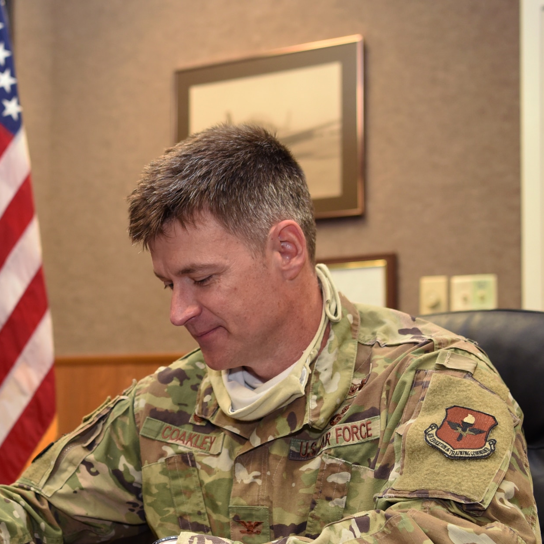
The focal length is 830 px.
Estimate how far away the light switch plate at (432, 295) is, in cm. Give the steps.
Opposite edges: (433, 275), (433, 313)
Real size ≈ 12.0 cm
Size in pixels = 313 - 275 = 38 px
Distance = focal length * real size / size in pixels = 830 * 12.0 / 38 = 262.1 cm
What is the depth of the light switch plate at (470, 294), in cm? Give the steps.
Opposite edges: (450, 292), (497, 292)
Real size ≈ 14.8 cm
Size in pixels = 497 - 450 = 47 px
Distance = focal length * real size / size in pixels = 830 * 14.8 / 47 = 261.4 cm
